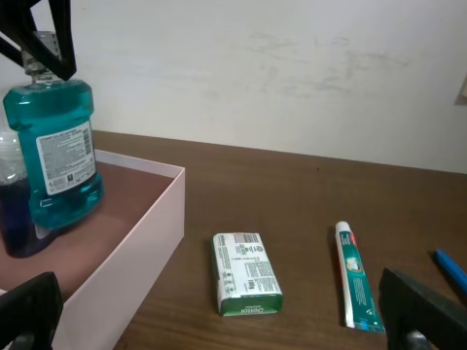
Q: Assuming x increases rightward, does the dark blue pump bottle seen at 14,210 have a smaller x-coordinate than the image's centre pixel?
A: yes
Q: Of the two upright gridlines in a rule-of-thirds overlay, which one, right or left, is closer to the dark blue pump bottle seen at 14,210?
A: left
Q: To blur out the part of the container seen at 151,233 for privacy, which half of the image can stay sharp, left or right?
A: right
